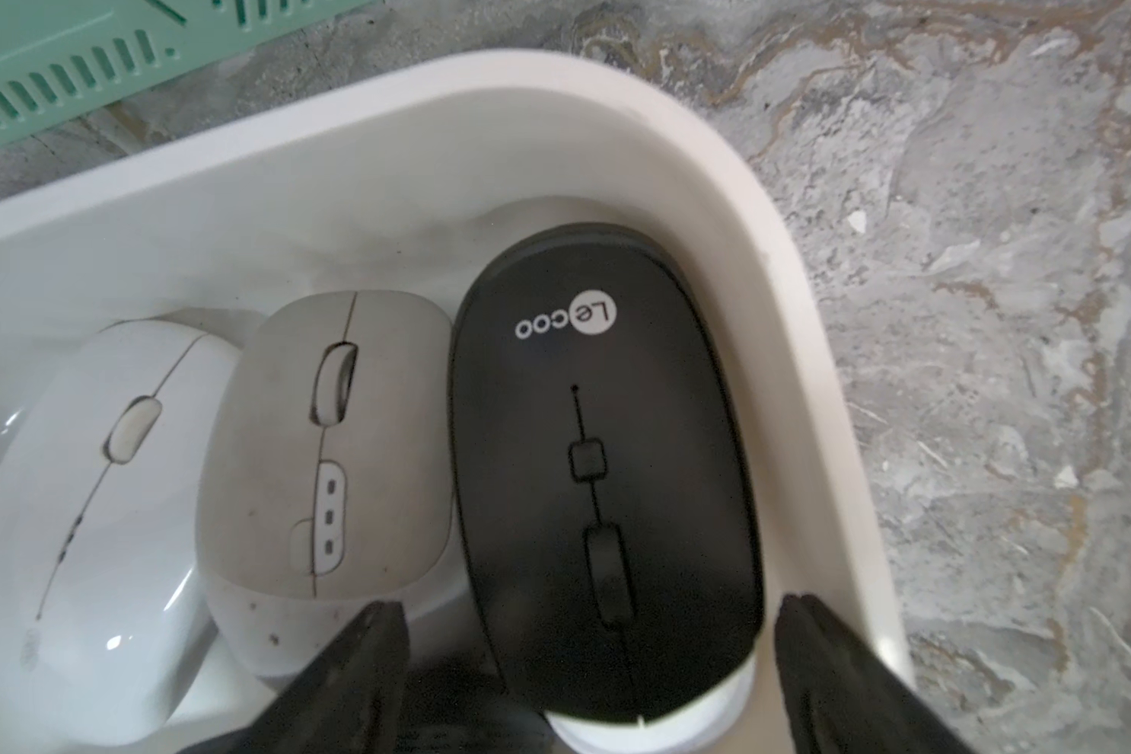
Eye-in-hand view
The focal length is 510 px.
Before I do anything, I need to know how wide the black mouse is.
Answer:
I'd say 0.055 m.
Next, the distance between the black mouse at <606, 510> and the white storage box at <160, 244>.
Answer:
The distance is about 0.102 m.
